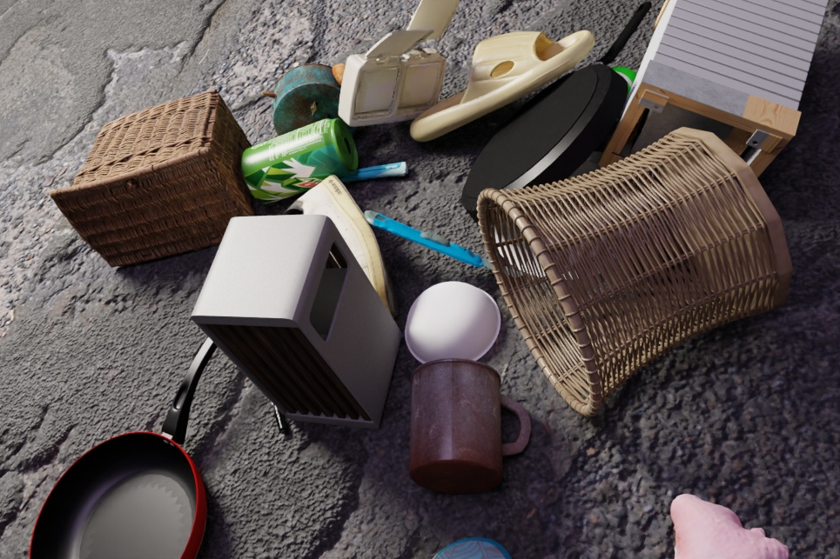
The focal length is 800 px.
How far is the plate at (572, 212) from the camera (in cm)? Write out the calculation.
Edge pixels: (482, 236), (663, 190)
Actual size across the line of sight ≈ 21.5 cm
Size in pixels = √((663 - 482)² + (236 - 190)²) = 187 px
Distance = focal length × actual size / size in pixels = 800 × 21.5 / 187 = 92.0 cm
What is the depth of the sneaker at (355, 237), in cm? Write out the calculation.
Edge pixels: (286, 210), (396, 314)
Actual size across the line of sight ≈ 18.5 cm
Size in pixels = √((396 - 286)² + (314 - 210)²) = 151 px
Distance = focal length × actual size / size in pixels = 800 × 18.5 / 151 = 98.0 cm
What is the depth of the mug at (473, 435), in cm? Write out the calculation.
Edge pixels: (467, 360), (467, 493)
Actual size across the line of sight ≈ 12.9 cm
Size in pixels = 493 - 360 = 133 px
Distance = focal length × actual size / size in pixels = 800 × 12.9 / 133 = 77.6 cm
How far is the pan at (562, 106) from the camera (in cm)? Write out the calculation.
Edge pixels: (468, 173), (648, 9)
Actual size across the line of sight ≈ 28.2 cm
Size in pixels = √((648 - 468)² + (173 - 9)²) = 244 px
Distance = focal length × actual size / size in pixels = 800 × 28.2 / 244 = 92.5 cm
